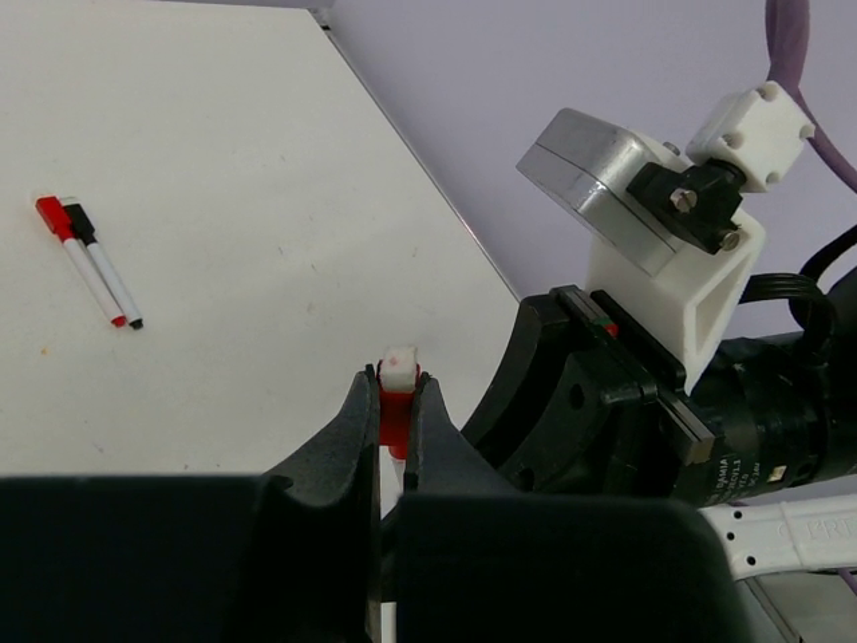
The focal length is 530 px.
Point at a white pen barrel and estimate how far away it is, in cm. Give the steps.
Position in the image: (75, 253)
Edges: (68, 240), (117, 320)
Apparent size = sqrt((117 - 68)^2 + (320 - 240)^2) = 94 px
Physical size: about 6.8 cm
Depth = focal length * physical size / apparent size = 530 * 6.8 / 94 = 38.3 cm
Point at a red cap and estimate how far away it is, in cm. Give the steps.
Position in the image: (48, 206)
Edges: (43, 197), (68, 237)
Apparent size = sqrt((68 - 43)^2 + (237 - 197)^2) = 47 px
Physical size: about 3.3 cm
Depth = focal length * physical size / apparent size = 530 * 3.3 / 47 = 37.2 cm
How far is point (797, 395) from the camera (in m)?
0.172
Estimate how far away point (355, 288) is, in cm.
54.8
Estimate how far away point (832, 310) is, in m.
0.166
